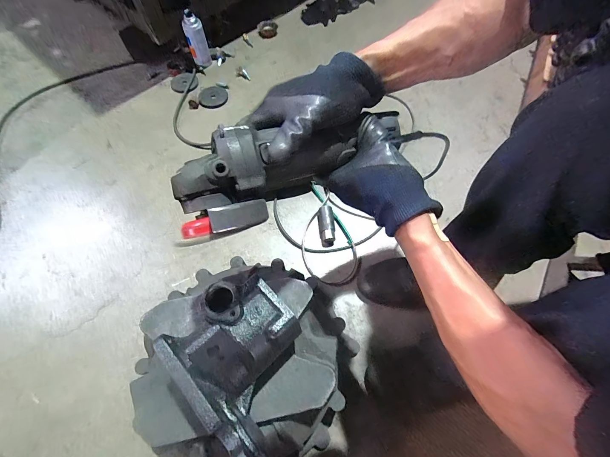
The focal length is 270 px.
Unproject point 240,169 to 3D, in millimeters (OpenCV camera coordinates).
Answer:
(-60, -54, 253)

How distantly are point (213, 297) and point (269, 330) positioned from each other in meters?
0.074

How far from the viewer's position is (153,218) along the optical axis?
0.697 m

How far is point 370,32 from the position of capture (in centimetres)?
138.9

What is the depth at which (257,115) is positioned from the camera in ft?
0.972

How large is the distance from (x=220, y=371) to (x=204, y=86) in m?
0.908

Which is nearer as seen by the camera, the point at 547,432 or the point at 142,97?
the point at 547,432

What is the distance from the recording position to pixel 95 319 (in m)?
0.593

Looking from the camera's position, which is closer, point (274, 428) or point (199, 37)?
point (274, 428)

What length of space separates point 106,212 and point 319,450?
712mm

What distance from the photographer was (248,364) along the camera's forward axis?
307 mm

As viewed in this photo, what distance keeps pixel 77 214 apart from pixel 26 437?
1.513 feet

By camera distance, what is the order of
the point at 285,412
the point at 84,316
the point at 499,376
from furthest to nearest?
the point at 84,316
the point at 285,412
the point at 499,376

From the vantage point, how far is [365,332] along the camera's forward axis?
22.37 inches

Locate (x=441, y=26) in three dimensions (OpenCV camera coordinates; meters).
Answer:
(0.143, -0.212, 0.286)

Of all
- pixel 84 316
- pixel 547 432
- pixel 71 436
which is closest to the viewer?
pixel 547 432

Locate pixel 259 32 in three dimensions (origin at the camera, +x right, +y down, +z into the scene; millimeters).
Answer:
(-171, -738, 1034)

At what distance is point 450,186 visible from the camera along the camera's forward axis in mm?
752

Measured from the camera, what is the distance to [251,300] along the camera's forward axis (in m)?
0.323

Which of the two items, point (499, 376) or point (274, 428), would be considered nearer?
point (499, 376)

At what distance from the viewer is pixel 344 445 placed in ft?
1.582

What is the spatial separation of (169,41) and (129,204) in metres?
0.614

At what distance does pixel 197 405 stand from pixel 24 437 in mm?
496
